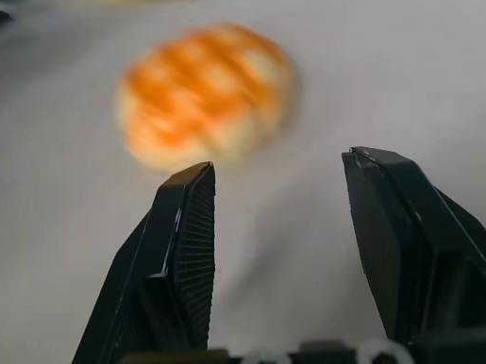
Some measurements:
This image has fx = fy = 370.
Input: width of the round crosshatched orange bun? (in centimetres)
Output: About 9.1cm across.
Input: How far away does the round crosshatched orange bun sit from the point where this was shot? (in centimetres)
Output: I'd say 17.0cm.
